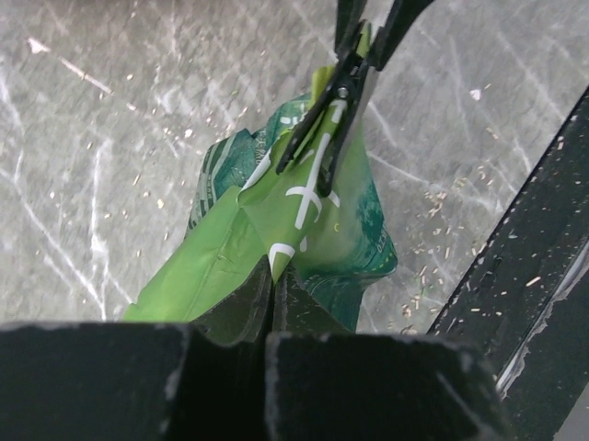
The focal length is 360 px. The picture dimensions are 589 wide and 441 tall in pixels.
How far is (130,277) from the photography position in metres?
0.297

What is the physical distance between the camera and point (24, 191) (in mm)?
306

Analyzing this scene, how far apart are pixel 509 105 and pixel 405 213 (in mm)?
127

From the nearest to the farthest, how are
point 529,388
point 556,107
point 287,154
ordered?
point 287,154 < point 529,388 < point 556,107

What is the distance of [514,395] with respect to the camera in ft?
0.900

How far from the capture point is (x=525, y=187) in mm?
291

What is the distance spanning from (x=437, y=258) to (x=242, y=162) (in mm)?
179

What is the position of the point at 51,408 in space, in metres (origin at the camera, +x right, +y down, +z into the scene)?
(-0.020, 0.015, 0.030)

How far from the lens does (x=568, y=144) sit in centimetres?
29.2

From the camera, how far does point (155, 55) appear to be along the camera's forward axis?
0.312 meters

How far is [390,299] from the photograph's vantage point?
0.288m

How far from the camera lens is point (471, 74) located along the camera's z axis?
30.1cm

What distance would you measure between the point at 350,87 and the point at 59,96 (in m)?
0.287

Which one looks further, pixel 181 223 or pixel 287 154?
pixel 181 223

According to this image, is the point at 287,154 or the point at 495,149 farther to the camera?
the point at 495,149

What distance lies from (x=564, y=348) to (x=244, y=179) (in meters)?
0.277

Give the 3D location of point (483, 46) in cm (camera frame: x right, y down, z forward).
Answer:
(16.1, -15.0, 30.2)

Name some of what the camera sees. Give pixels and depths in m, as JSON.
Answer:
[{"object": "bag", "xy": [345, 230], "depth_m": 0.165}]
